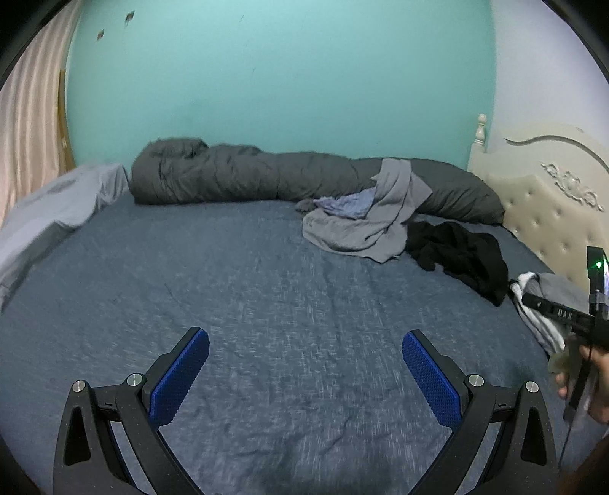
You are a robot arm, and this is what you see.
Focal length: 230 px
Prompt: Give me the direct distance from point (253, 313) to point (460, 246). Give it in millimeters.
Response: 597 mm.

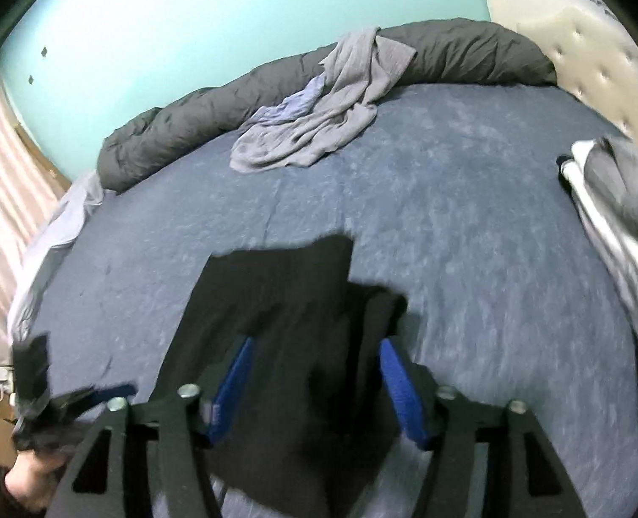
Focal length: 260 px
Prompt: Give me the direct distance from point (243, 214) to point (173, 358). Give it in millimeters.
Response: 274 mm.

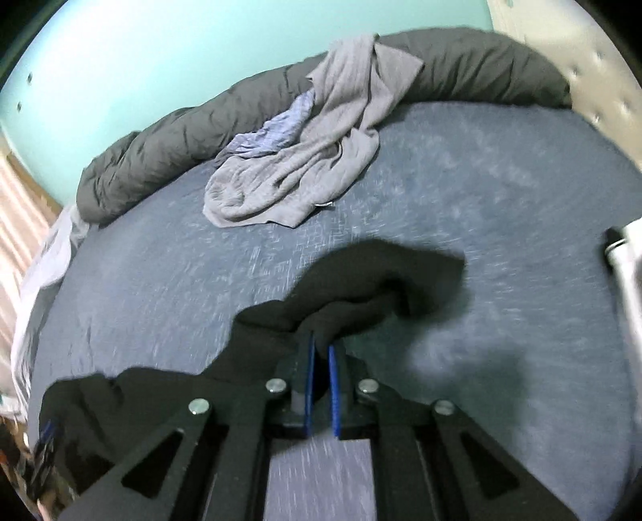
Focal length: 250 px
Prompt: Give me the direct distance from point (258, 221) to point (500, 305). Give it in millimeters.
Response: 356 mm.

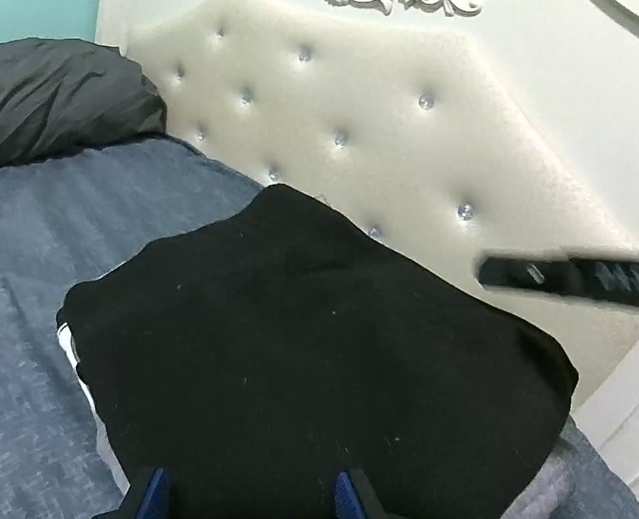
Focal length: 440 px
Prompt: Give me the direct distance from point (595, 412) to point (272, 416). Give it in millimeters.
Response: 476 mm.

